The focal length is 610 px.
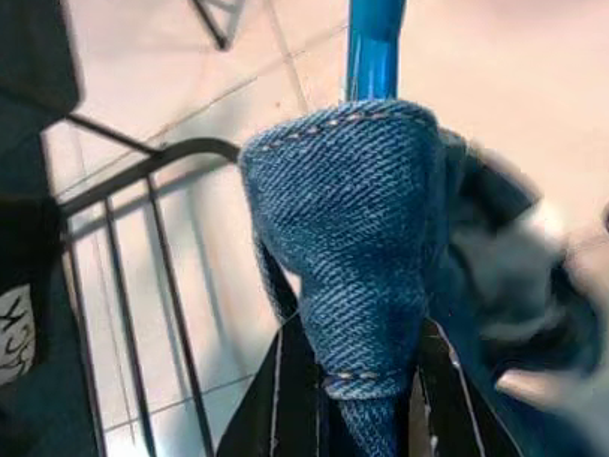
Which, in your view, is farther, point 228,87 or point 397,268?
point 228,87

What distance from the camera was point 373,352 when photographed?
0.256 feet

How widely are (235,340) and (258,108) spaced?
389mm

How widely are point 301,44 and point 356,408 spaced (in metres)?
1.011

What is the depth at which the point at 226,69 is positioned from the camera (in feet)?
3.652

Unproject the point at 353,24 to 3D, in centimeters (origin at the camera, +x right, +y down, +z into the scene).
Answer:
(0.7, -3.0, 9.0)

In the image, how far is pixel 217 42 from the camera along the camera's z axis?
113.3 cm

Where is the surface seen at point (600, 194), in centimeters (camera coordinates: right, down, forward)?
(38.2, -4.4, 78.9)

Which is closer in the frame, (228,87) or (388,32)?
(388,32)

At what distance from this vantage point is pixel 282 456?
70mm

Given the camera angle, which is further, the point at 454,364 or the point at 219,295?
the point at 219,295

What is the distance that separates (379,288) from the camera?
0.250ft

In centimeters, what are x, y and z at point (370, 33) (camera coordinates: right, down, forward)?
(0.9, -2.8, 8.9)

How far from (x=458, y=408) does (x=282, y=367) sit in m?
0.023

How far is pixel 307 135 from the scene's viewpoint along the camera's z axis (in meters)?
0.076

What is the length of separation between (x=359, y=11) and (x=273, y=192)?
0.102 feet

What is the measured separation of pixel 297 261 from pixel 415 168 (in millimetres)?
19

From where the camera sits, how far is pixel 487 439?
0.072 meters

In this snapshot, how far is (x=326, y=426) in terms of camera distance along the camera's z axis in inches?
2.93

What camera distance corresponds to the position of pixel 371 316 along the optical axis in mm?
77
